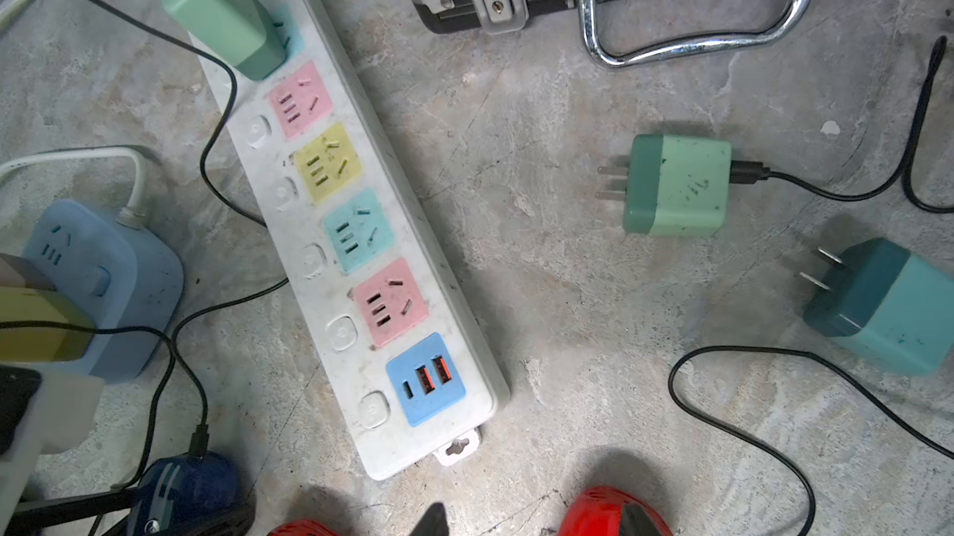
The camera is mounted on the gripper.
To get the pale plastic power strip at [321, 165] straight ahead of the gripper, up or down in its camera view?
In this camera frame, the fingers aim at the pale plastic power strip once they move up.
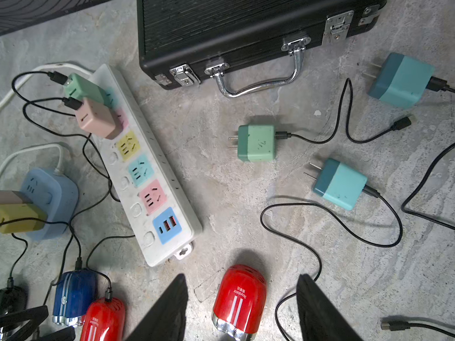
To get the red shaver at [242, 290] straight ahead of the gripper, up or down in its camera view?
In this camera frame, the fingers aim at the red shaver at [242, 290] once they move down.
